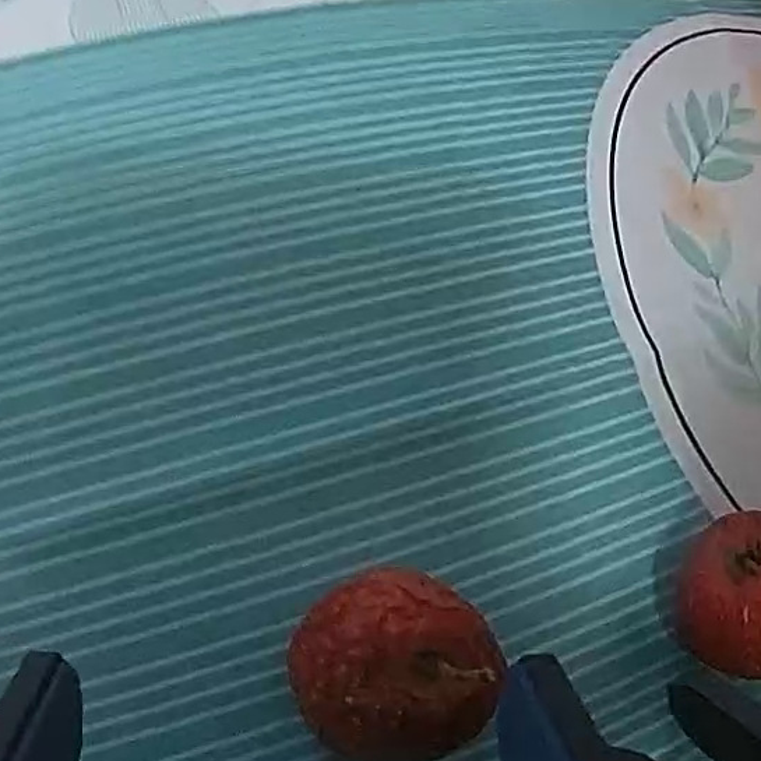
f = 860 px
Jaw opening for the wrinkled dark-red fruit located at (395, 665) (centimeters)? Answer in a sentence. For the wrinkled dark-red fruit located at (395, 665), the width is 3 centimeters.
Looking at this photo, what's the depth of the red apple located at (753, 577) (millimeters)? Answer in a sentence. In this image, the depth of the red apple located at (753, 577) is roughly 138 millimeters.
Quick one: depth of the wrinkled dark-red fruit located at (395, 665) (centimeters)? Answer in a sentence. The wrinkled dark-red fruit located at (395, 665) is at a depth of 13 centimeters.
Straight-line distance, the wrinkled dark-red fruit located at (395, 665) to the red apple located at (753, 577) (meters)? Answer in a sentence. The actual distance between the wrinkled dark-red fruit located at (395, 665) and the red apple located at (753, 577) is close to 0.07 meters.
